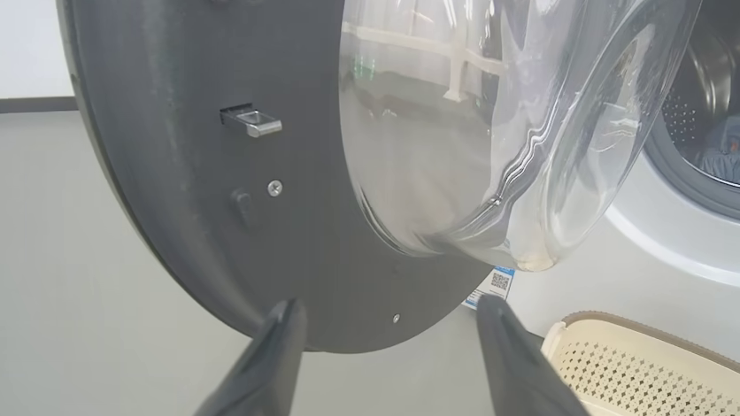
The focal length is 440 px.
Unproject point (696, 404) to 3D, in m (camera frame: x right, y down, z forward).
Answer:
(0.420, 0.253, 0.514)

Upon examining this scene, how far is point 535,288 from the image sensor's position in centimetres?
62.3

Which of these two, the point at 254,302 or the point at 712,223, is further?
the point at 712,223

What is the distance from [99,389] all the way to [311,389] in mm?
269

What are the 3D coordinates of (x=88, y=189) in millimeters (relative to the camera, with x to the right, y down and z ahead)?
(-618, -38, 1000)

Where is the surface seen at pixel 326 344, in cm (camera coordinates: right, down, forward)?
(-2.6, 8.4, 26.4)

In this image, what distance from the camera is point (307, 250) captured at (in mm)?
220

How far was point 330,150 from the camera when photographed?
0.675ft

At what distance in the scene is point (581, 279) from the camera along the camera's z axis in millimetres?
576

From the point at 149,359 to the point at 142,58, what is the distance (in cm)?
58.5

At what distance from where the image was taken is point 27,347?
0.62m

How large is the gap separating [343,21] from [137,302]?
669mm

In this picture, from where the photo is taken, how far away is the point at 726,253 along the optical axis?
0.48 metres

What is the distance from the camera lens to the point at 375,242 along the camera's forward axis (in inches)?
10.35

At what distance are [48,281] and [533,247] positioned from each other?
798mm

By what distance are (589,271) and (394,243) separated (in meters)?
0.40

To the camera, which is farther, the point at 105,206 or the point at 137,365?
the point at 105,206

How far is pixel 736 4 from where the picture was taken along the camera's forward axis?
636mm

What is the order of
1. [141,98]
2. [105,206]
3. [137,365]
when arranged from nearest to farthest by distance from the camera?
1. [141,98]
2. [137,365]
3. [105,206]

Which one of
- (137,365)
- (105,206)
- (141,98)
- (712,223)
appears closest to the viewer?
(141,98)

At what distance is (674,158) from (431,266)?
342 mm

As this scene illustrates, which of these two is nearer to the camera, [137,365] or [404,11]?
[404,11]

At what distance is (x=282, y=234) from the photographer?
0.20 meters
